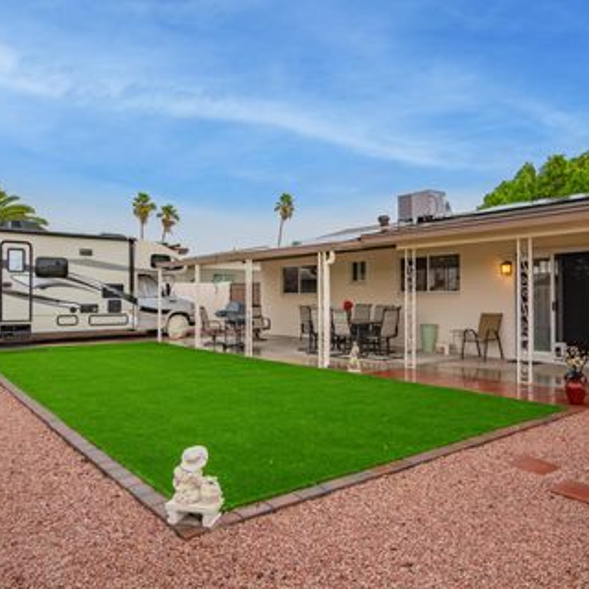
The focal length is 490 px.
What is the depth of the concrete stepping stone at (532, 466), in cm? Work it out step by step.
Edge pixels: (513, 460), (556, 470)
Actual span ≈ 36.3 cm
Apparent span = √((556 − 513)² + (470 − 460)²) = 44 px
Depth = focal length × actual span ÷ apparent span = 490 × 36.3 ÷ 44 = 404.2 cm
